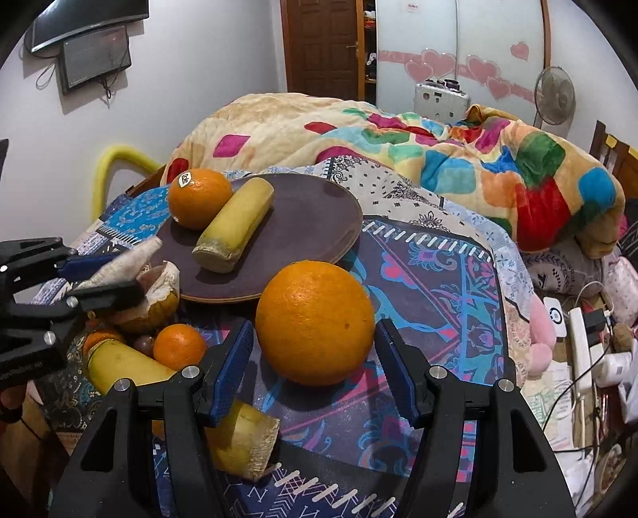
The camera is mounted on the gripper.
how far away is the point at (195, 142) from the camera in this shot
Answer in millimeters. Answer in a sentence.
From the viewpoint of this photo, the point at (195, 142) is 610 mm away.

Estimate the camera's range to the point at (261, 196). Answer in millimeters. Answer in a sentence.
From the lens, the point at (261, 196) is about 216 mm away.

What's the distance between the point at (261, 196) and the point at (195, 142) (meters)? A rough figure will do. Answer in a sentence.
The distance of the point at (261, 196) from the point at (195, 142) is about 0.58 m.

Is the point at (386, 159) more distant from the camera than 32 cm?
Yes

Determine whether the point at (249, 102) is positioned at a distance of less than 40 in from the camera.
Yes

